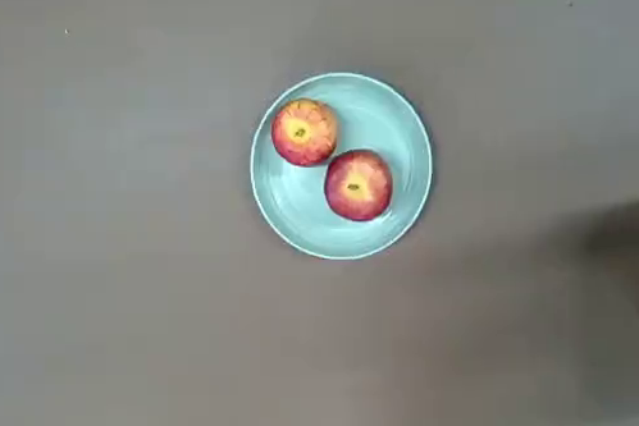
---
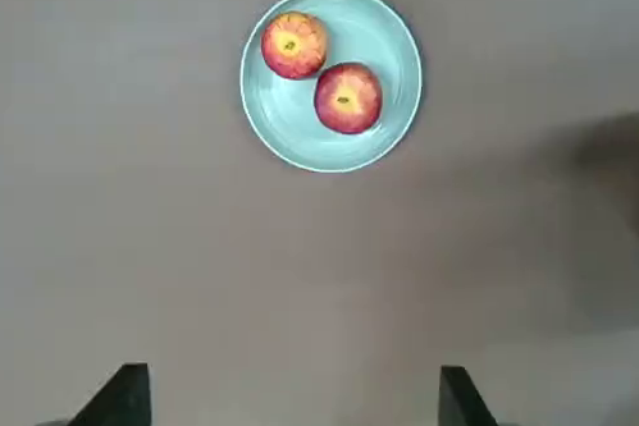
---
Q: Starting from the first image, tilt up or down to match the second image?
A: down
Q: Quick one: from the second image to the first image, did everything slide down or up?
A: down
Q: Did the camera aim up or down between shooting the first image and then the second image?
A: down
